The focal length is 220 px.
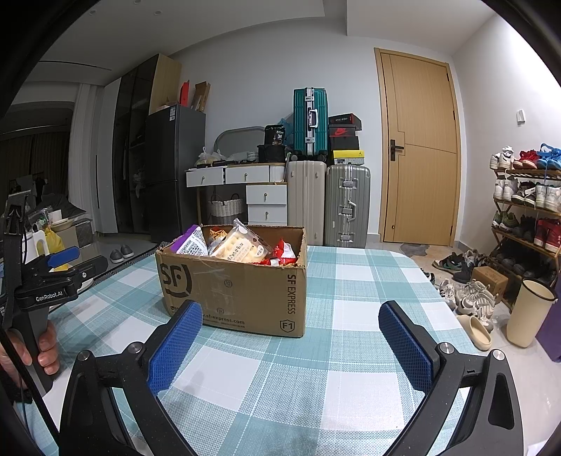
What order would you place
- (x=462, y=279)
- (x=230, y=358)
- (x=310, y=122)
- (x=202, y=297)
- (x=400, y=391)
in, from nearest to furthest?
(x=400, y=391) < (x=230, y=358) < (x=202, y=297) < (x=462, y=279) < (x=310, y=122)

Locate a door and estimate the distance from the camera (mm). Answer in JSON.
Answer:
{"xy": [419, 151], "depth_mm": 1965}

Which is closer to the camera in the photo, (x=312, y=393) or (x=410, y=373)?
(x=410, y=373)

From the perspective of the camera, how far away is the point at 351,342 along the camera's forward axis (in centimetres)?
25.8

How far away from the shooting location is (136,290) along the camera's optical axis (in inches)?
14.09

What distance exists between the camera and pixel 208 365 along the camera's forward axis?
8.30 inches

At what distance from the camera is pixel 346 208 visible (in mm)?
1783

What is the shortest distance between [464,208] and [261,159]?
8.084 feet

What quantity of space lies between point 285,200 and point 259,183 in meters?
0.295

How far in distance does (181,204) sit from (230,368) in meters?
2.176

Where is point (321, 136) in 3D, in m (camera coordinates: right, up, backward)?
(0.266, 0.925, -1.710)

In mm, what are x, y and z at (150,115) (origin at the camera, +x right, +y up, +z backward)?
(-1624, 1467, -1776)

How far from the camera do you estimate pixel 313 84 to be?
1.925 m

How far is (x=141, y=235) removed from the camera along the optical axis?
2394 millimetres

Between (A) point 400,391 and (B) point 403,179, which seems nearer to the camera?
(A) point 400,391

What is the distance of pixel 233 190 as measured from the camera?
6.754 ft

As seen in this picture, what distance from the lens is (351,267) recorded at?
0.496 metres

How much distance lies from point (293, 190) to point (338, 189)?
390 mm
